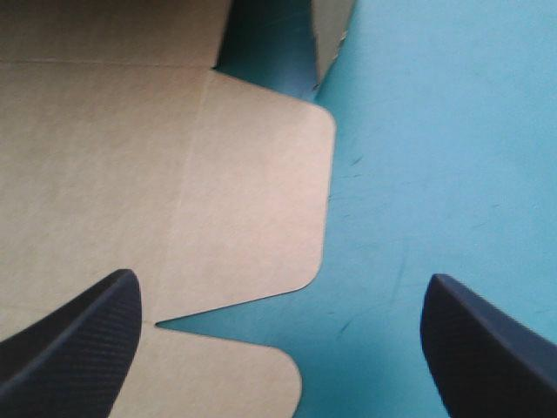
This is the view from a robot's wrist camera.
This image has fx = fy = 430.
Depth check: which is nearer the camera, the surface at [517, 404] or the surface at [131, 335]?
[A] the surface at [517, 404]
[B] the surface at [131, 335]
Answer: A
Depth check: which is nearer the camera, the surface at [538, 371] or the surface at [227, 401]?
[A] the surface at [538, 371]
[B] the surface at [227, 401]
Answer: A
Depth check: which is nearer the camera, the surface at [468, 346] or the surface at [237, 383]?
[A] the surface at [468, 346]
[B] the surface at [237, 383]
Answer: A
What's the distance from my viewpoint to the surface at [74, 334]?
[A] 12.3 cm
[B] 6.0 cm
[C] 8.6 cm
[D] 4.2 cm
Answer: C
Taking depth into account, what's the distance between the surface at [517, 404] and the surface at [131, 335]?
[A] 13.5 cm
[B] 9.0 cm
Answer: B
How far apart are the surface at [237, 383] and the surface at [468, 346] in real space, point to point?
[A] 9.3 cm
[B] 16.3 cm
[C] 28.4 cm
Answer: B
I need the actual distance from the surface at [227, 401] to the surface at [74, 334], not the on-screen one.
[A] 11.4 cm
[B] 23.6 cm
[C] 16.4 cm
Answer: C
